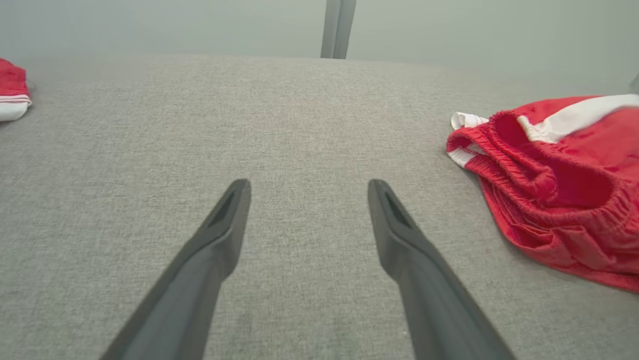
Q: Is the surface at (611, 174) or the surface at (2, 23) the nearer one?
A: The surface at (611, 174).
Q: Compute the depth of the surface at (232, 282) in camera coordinates. A rough figure will do.
A: Approx. 16 cm.
Q: The surface at (433, 320) closer than 5 cm to the lens? (yes/no)
A: No.
Q: What's the camera's distance to the surface at (535, 178)? A rough figure will do.
A: Approx. 20 cm.
Q: what depth is the surface at (254, 311) at
A rough figure will do.
A: Approx. 15 cm.
Q: At what distance from the camera does the surface at (348, 65) appear? A rough figure will do.
A: Approx. 41 cm.
Q: Please determine how far apart the surface at (535, 178) and the surface at (2, 23) are. A rough figure will do.
A: Approx. 96 cm.
